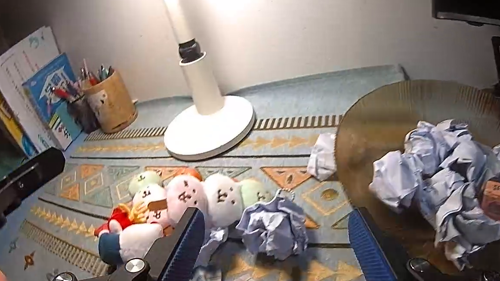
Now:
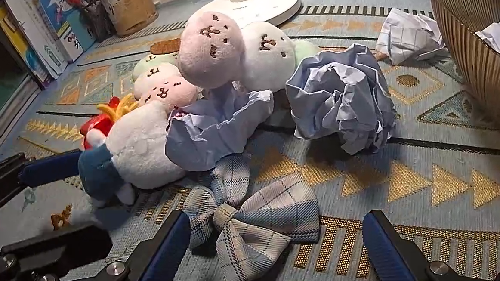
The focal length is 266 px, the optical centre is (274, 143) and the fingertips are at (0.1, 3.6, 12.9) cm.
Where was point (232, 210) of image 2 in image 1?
out of view
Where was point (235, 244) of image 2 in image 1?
out of view
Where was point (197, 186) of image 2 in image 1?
out of view
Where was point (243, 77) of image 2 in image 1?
[208, 220]
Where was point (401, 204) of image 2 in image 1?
out of view
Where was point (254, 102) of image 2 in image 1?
[213, 240]
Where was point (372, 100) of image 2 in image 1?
[290, 231]
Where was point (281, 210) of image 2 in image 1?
out of view
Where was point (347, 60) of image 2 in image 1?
[273, 206]
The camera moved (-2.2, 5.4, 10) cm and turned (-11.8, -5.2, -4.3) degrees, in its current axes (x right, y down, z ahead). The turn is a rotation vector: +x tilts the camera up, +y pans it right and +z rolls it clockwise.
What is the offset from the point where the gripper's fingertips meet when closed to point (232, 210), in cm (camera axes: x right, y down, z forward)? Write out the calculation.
Match in image 1: out of view, so can't triangulate
Depth by eye: about 13.4 cm
Right of the camera: about -2.2 cm
Down from the camera: about 3.5 cm
Offset = (right, down, depth) - fingertips = (-2.2, 3.5, 13.4) - (0.1, 3.6, 12.9) = (-2.3, -0.1, 0.5) cm
Is that point where the fingertips would close? maybe
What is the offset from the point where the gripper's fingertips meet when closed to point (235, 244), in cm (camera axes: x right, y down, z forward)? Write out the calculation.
Match in image 1: out of view, so can't triangulate
Depth by eye: about 12.1 cm
Right of the camera: about -1.9 cm
Down from the camera: about 4.9 cm
Offset = (right, down, depth) - fingertips = (-1.9, 4.9, 12.1) - (0.1, 3.6, 12.9) = (-2.0, 1.3, -0.8) cm
Is that point where the fingertips would close? maybe
